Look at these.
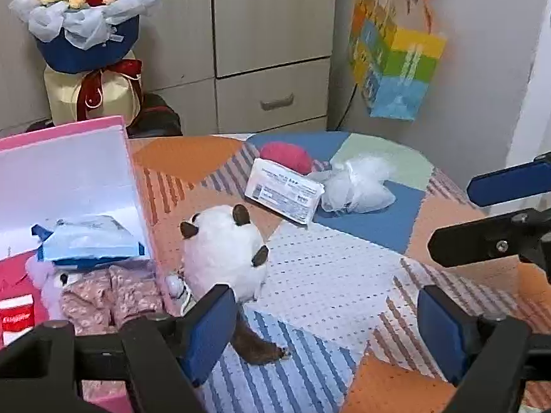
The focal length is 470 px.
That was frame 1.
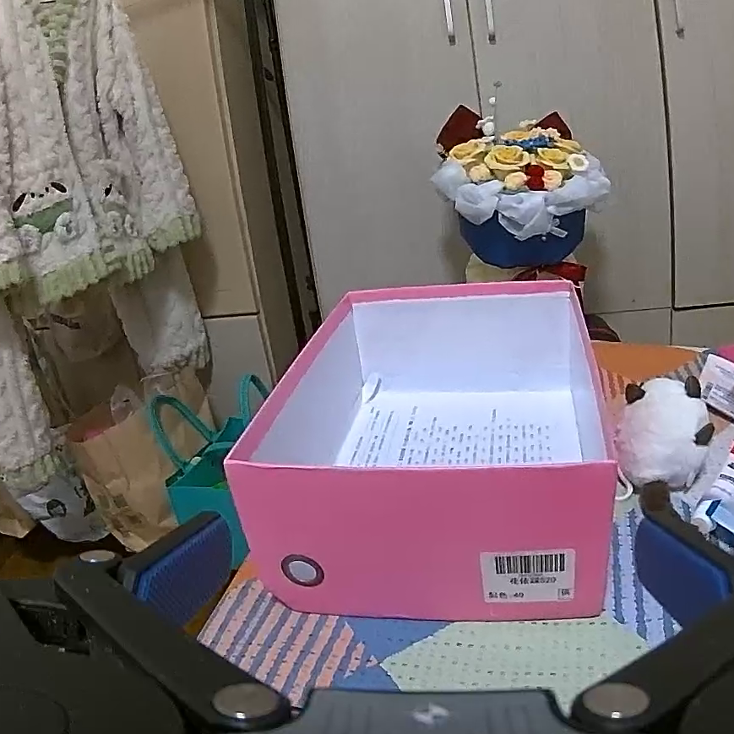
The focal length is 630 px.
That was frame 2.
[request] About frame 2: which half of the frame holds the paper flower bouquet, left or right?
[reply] right
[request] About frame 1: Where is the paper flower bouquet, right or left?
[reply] left
